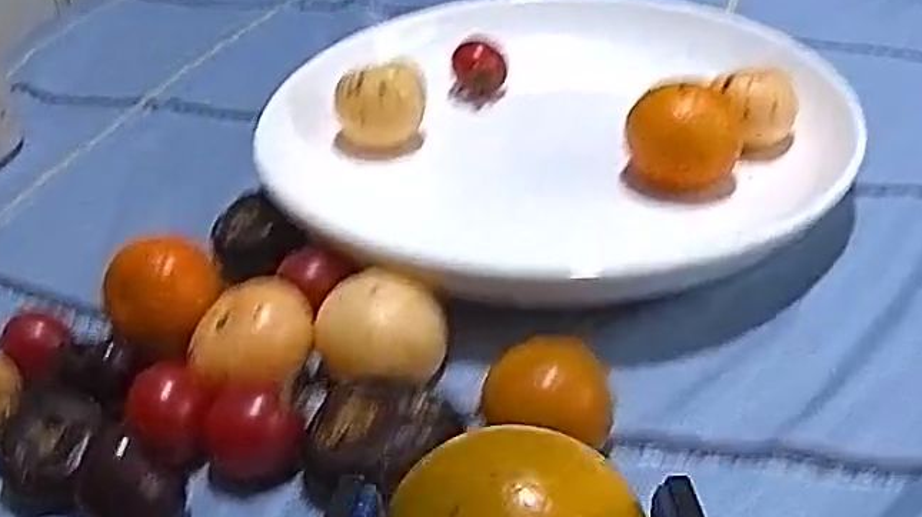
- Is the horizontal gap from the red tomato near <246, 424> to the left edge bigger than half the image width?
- no
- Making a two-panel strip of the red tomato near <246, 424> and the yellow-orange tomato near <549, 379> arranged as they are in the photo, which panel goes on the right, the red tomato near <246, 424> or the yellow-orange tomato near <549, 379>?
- the yellow-orange tomato
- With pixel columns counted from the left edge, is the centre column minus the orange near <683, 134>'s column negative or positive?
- negative
